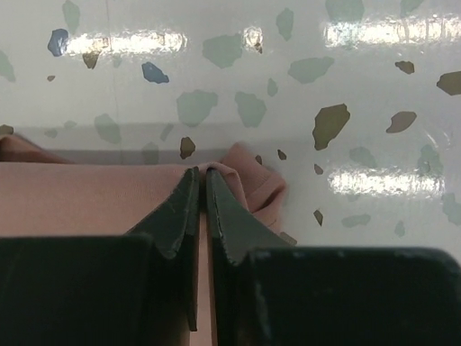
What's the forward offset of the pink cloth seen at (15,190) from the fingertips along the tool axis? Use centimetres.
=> 1.1 centimetres.
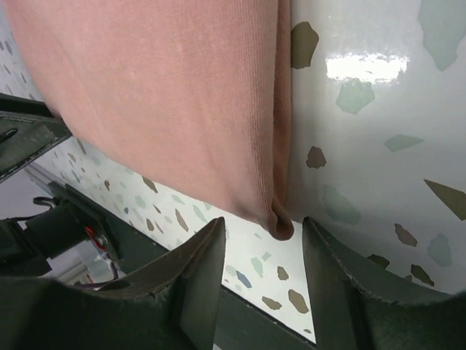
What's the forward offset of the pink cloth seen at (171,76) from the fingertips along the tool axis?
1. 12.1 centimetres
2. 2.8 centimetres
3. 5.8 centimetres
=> 2
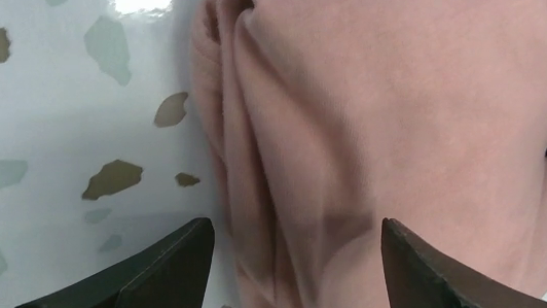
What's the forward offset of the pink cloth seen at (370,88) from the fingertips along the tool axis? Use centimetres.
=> 1.5 centimetres.
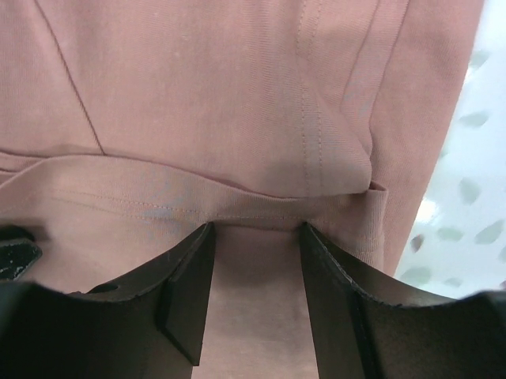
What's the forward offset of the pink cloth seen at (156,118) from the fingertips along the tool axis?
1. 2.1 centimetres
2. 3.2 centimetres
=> 2
